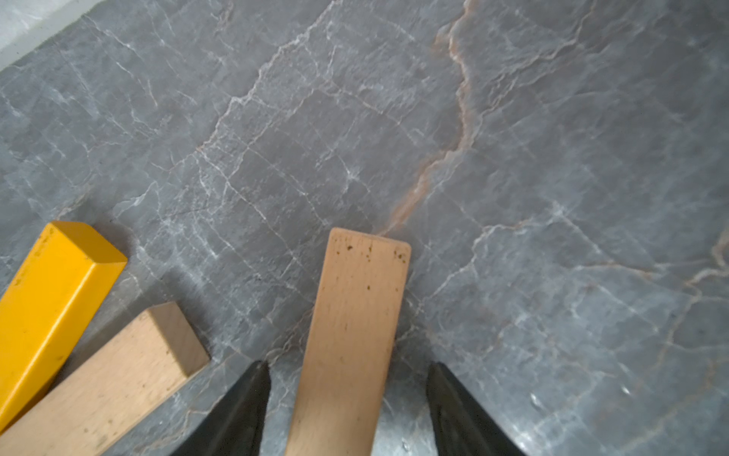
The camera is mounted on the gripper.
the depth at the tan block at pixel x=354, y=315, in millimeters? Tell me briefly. Looks like 87 mm.
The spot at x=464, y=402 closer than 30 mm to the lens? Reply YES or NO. NO
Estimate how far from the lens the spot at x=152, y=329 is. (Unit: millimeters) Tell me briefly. About 96 mm.
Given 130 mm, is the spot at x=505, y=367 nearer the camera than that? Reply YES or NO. YES
